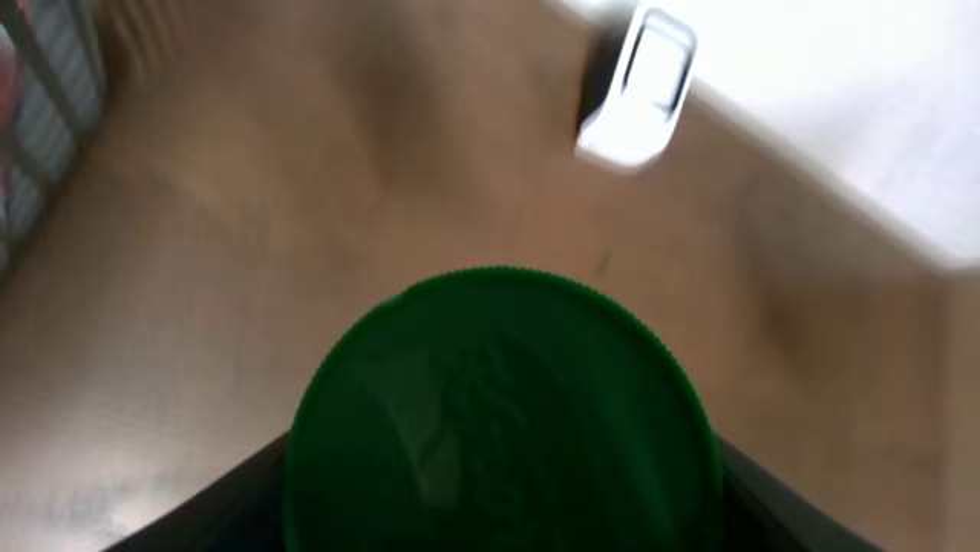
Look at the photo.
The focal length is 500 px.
(1) What depth does the camera see the lid at pixel (501, 431) at, in centimetres? No need to be exact. Number only.
Solution: 8
(2) Am I supposed to move up or down in my camera frame to point at the lid at pixel (501, 431)?
Solution: up
